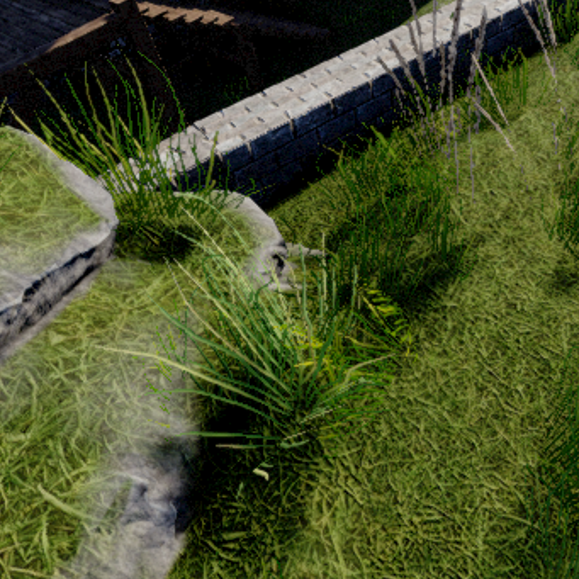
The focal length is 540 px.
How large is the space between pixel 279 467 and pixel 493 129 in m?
2.59

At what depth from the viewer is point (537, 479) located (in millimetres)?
1957

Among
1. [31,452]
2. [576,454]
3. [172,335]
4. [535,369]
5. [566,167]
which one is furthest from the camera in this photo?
[566,167]

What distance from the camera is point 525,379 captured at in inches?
92.6

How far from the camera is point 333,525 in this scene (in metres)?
2.20

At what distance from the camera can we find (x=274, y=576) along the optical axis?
2105 millimetres

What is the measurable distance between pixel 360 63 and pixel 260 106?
3.03ft

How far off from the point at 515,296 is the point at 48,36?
9018 millimetres

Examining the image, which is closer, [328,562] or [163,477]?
[328,562]

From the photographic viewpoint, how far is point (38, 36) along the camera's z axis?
8.99 metres

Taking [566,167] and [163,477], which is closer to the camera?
[163,477]

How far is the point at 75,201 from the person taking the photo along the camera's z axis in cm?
279

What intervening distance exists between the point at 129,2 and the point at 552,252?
8579 mm

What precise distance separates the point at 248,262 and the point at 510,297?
137cm

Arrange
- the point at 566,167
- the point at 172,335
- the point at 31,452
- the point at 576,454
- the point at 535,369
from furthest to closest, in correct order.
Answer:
1. the point at 566,167
2. the point at 172,335
3. the point at 535,369
4. the point at 31,452
5. the point at 576,454

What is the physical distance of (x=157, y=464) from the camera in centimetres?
233

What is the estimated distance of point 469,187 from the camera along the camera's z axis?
318 cm

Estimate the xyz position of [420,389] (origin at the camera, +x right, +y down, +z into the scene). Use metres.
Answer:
(0.60, 0.43, 2.46)

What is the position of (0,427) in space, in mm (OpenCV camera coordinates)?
(-980, 452, 2220)

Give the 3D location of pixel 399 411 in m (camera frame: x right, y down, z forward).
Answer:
(0.50, 0.52, 2.42)

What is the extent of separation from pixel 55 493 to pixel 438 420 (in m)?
1.43

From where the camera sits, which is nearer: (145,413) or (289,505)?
(289,505)

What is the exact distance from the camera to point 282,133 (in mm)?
4008
